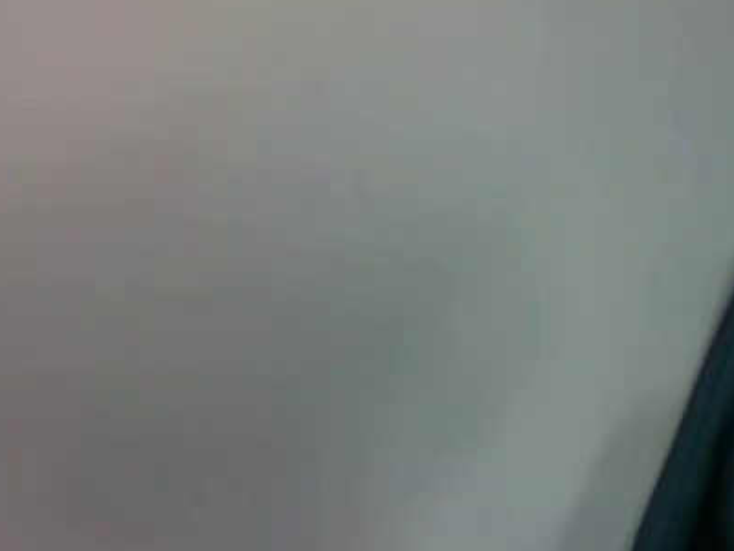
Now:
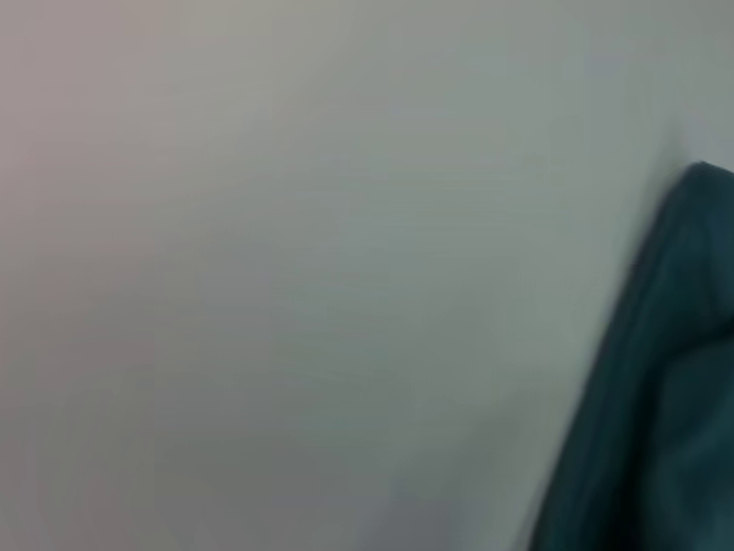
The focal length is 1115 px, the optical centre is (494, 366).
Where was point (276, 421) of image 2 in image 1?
[512, 406]
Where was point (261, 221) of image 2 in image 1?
[518, 259]
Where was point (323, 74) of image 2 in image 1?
[560, 155]
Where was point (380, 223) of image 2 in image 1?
[578, 269]
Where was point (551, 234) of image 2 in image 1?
[671, 292]
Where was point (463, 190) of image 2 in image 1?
[625, 251]
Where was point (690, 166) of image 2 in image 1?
out of view
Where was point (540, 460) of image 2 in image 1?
[648, 469]
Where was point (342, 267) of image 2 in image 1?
[555, 299]
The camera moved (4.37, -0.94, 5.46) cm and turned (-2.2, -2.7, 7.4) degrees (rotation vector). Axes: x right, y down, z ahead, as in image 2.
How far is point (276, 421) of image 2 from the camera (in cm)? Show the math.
Same point in image 1: (512, 406)
Lens distortion: small
With the camera's turn undone = (512, 406) rotated by (2.2, 2.7, -7.4) degrees = (567, 357)
Parallax in x = 567 − 276 = 291 px
Pixels from centre = 567 − 494 = 73 px
Depth = (focal length × move right − pixels from centre × move ahead) ÷ parallax = (1115 × 4.37 − 73 × 5.46) ÷ 291 = (4872.55 − 398.58) ÷ 291 = 4473.97 ÷ 291 = 15.4 cm
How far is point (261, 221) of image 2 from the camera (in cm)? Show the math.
Same point in image 1: (518, 259)
Lens distortion: small
With the camera's turn undone = (518, 259) rotated by (2.2, 2.7, -7.4) degrees = (554, 210)
Parallax in x = 554 − 261 = 293 px
Pixels from centre = 554 − 494 = 60 px
Depth = (focal length × move right − pixels from centre × move ahead) ÷ parallax = (1115 × 4.37 − 60 × 5.46) ÷ 293 = (4872.55 − 327.6) ÷ 293 = 4544.95 ÷ 293 = 15.5 cm
